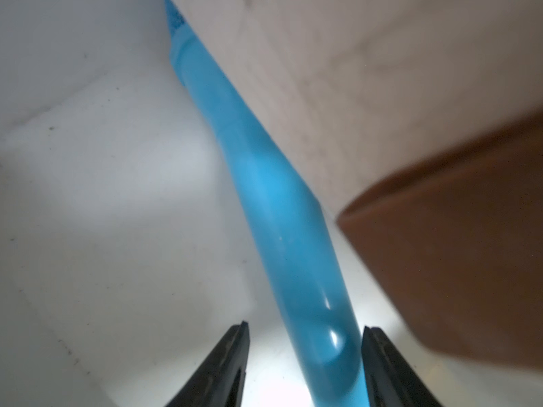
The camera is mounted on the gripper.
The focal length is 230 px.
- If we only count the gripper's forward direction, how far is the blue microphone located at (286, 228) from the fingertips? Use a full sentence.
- The approach-axis offset between the TCP and the blue microphone located at (286, 228) is 0.5 inches.
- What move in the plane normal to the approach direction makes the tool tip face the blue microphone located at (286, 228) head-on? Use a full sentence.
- Depth aside, aligning with the blue microphone located at (286, 228) needs a move of 0.3 inches left and 1.6 inches up.
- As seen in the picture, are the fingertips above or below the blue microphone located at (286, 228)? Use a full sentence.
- The fingertips appear below the blue microphone located at (286, 228) in the picture.
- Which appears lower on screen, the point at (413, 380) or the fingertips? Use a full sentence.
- In the frame, the point at (413, 380) appears lower than the fingertips.
